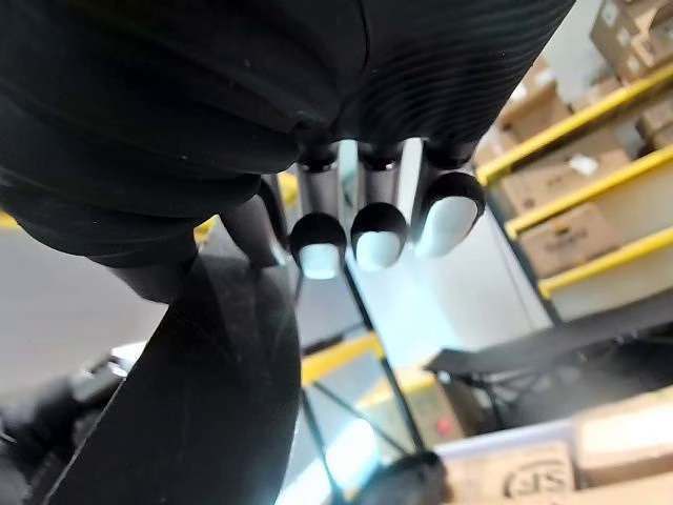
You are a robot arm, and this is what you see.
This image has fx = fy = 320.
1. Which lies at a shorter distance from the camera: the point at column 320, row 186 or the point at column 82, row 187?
The point at column 82, row 187.
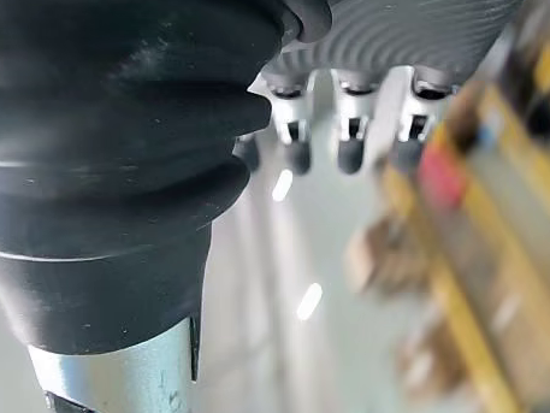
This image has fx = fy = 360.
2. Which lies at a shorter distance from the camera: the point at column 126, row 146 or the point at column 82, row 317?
The point at column 126, row 146.
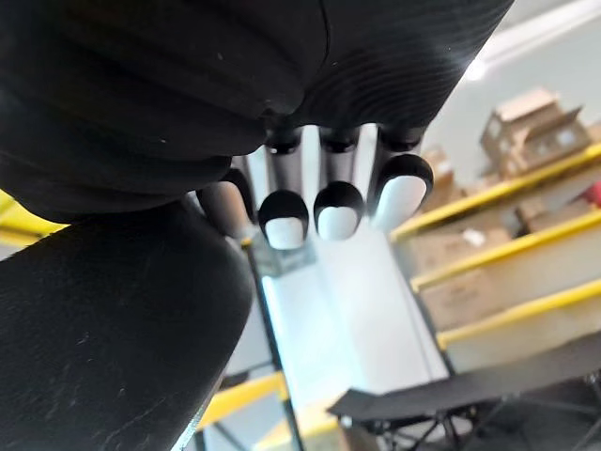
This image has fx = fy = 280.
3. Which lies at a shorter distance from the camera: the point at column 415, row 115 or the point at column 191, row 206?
The point at column 415, row 115.
